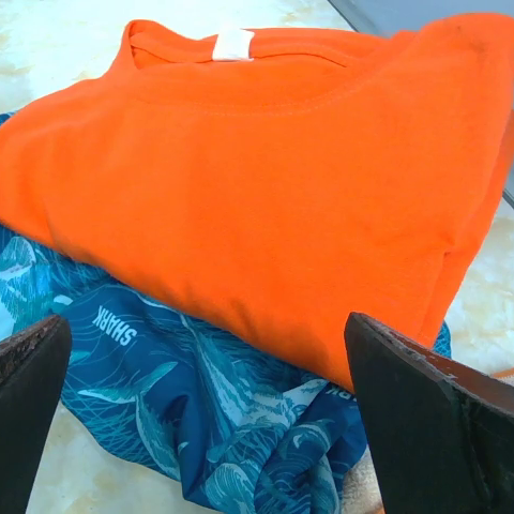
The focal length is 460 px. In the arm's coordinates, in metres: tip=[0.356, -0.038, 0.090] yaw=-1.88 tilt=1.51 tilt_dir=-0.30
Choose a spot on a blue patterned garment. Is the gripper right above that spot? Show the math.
Blue patterned garment: at (119, 374)
Spot straight below the gripper: (214, 386)
Gap right in the picture: about -0.037 m
Gap up in the picture: about 0.001 m
Picture right, in the arm's axes = (cos(yaw), sin(yaw)) = (cos(-1.88), sin(-1.88)) = (-0.304, -0.953)
Picture up, in the arm's axes = (-sin(yaw), cos(yaw)) = (0.953, -0.304)
Move = gap right * picture right + gap up * picture up = -0.037 * (-0.304, -0.953) + 0.001 * (0.953, -0.304) = (0.012, 0.035) m
Goal = tip + move = (0.356, -0.038) + (0.012, 0.035) = (0.368, -0.003) m
Distance to move = sqrt(0.012^2 + 0.035^2) = 0.037 m
Lined up (within 0.02 m)? 0.037 >= 0.02, so no
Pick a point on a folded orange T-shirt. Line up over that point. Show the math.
Folded orange T-shirt: at (259, 182)
Spot straight below the gripper: (214, 386)
Gap right in the picture: about 0.021 m
Gap up in the picture: about 0.079 m
Picture right, in the arm's axes = (cos(yaw), sin(yaw)) = (cos(-1.88), sin(-1.88)) = (-0.304, -0.953)
Picture up, in the arm's axes = (-sin(yaw), cos(yaw)) = (0.953, -0.304)
Move = gap right * picture right + gap up * picture up = 0.021 * (-0.304, -0.953) + 0.079 * (0.953, -0.304) = (0.069, -0.044) m
Goal = tip + move = (0.356, -0.038) + (0.069, -0.044) = (0.425, -0.082) m
Distance to move = sqrt(0.069^2 + (-0.044)^2) = 0.082 m
Lined up already (within 0.02 m)? 0.082 >= 0.02, so no
